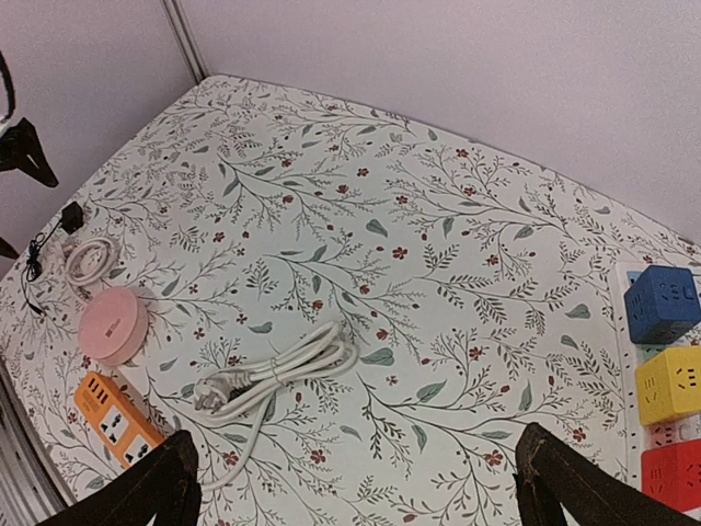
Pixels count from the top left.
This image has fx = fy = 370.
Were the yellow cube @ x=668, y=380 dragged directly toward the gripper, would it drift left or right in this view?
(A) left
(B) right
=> (A)
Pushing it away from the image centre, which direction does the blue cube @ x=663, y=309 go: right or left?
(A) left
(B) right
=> (B)
